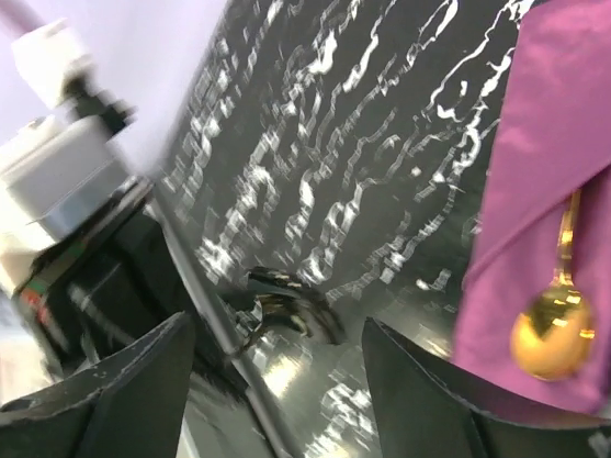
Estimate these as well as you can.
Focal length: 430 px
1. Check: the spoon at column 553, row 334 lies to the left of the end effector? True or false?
false
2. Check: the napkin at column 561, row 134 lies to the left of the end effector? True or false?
false
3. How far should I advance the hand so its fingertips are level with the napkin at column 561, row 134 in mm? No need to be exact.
135
